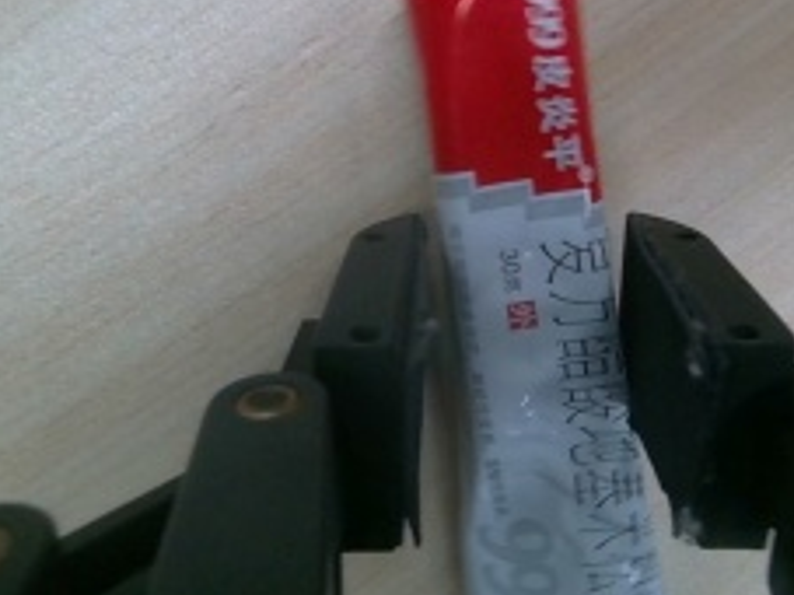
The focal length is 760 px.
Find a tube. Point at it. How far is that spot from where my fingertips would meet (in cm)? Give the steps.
Where the fingertips would meet: at (516, 281), depth: about 11.4 cm
Tube: at (557, 516), depth: about 9.3 cm
Forward = object depth - fingertip depth = 9.3 - 11.4 = -2.1 cm
Right of the fingertips: about 0.3 cm
Down from the fingertips: about 2.8 cm
Total distance = sqrt(forward^2 + right^2 + down^2) = sqrt((-2.1)^2 + 0.3^2 + 2.8^2) = 3.5 cm
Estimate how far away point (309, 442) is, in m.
0.06
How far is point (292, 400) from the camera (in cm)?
6.9
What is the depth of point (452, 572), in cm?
11.8
